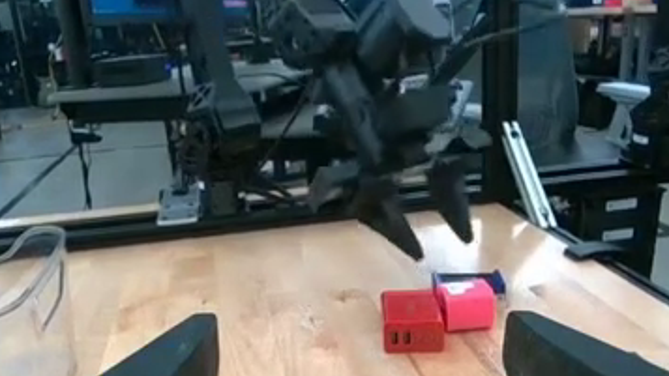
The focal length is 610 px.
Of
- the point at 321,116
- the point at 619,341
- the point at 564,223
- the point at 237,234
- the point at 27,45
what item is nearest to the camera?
the point at 619,341

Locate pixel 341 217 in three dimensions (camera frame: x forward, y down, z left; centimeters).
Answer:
(77.2, 3.9, -0.8)

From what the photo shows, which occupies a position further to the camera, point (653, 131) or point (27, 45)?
point (27, 45)

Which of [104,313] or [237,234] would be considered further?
[237,234]

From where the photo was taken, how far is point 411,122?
20.26 inches

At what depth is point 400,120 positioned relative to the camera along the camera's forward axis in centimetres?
52.1

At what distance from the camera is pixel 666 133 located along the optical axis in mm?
838

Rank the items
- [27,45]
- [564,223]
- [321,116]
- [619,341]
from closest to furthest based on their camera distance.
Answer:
[619,341] → [564,223] → [321,116] → [27,45]

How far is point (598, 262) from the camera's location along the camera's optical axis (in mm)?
601

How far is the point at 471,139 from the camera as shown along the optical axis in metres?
0.568

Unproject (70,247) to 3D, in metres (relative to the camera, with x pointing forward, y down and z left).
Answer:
(0.721, 0.073, 0.323)

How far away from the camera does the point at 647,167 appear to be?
0.839 m

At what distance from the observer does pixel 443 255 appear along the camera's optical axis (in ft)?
2.119

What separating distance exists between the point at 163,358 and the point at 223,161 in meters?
0.687

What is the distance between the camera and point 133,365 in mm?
80

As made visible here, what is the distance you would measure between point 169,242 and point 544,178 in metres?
0.503

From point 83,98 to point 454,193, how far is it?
0.869 metres

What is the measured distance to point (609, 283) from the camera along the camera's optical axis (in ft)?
1.826

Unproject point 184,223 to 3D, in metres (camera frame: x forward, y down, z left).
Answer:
(0.740, 0.044, 0.185)

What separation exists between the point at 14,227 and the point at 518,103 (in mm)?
671

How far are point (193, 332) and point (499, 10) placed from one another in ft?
2.378

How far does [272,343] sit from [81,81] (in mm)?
909

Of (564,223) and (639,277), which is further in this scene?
(564,223)
